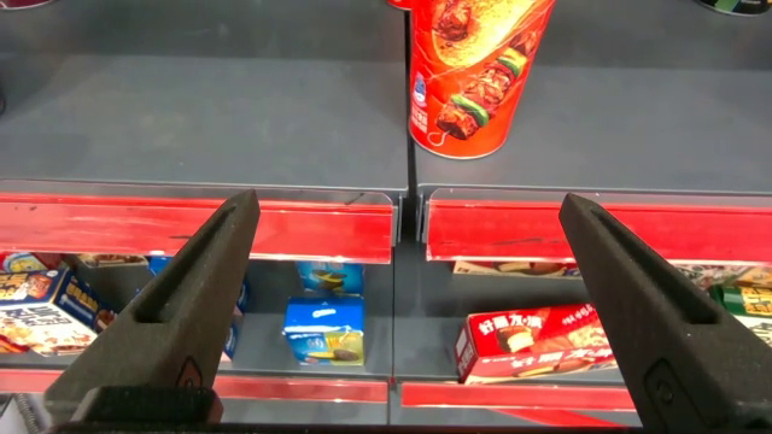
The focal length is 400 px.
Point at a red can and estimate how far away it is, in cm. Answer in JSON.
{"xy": [475, 35], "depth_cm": 18.8}
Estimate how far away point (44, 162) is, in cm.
25.1
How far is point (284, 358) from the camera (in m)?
0.500
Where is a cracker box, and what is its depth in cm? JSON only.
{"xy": [528, 342], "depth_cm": 44.3}
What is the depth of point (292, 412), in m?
0.531
